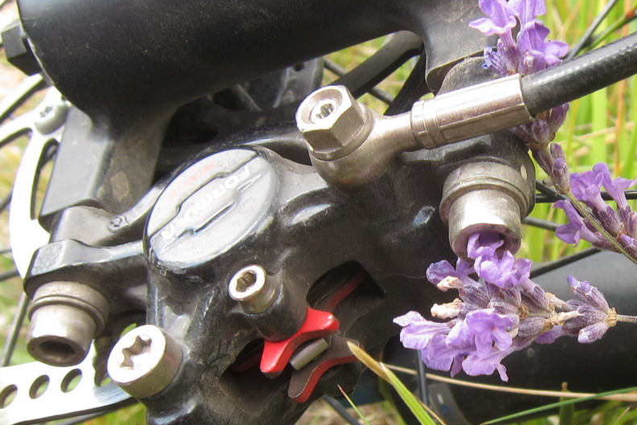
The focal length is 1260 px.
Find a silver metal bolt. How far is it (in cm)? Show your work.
Position in the image: (487, 201)
Edge pixels: (447, 228), (532, 168)
Size in the image = √((532 - 447)² + (228 - 168)²) = 104 px
Actual size ≈ 1.7 cm
Depth = focal length × actual size / size in the image = 1260 × 1.7 / 104 = 20.6 cm
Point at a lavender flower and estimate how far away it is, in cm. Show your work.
Position in the image: (499, 312)
Edge pixels: (394, 320), (606, 302)
Size in the image = √((606 - 394)² + (320 - 302)²) = 213 px
Actual size ≈ 3.4 cm
Depth = focal length × actual size / size in the image = 1260 × 3.4 / 213 = 20.1 cm
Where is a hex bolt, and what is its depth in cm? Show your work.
Position in the image: (64, 321)
Edge pixels: (42, 362), (86, 286)
Size in the image = √((86 - 42)² + (362 - 286)²) = 88 px
Actual size ≈ 1.6 cm
Depth = focal length × actual size / size in the image = 1260 × 1.6 / 88 = 22.9 cm
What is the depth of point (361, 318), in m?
0.24
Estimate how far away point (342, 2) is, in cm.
22.8
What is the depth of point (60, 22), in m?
0.24
